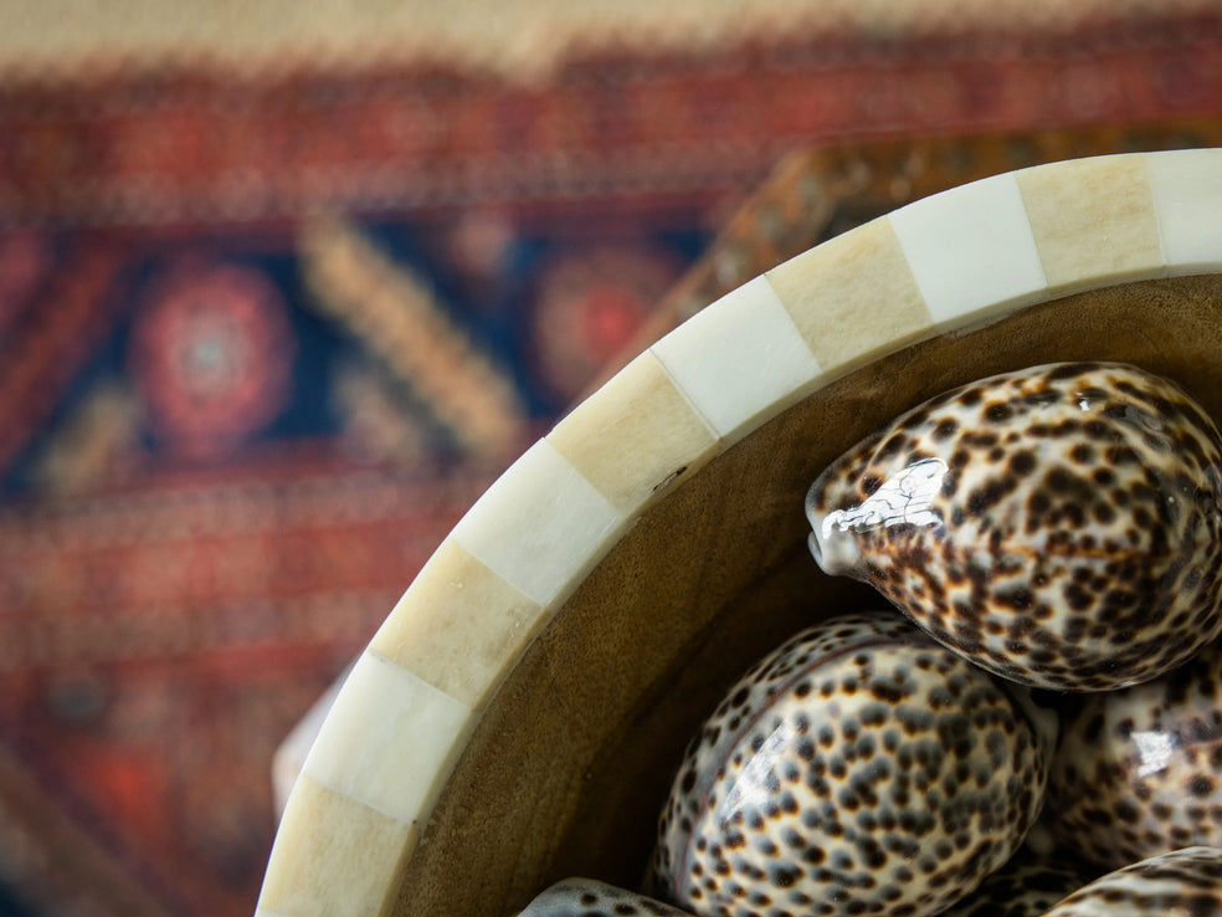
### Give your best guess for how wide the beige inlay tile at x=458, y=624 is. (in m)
Approximately 0.026 m.

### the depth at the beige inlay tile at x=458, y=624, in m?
0.320 m from the camera.

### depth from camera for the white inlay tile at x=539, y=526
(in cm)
32.1 cm or so.

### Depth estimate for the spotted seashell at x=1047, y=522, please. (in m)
0.307 m.

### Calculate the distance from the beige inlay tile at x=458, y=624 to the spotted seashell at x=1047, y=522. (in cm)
Around 10.1 cm, point to point.

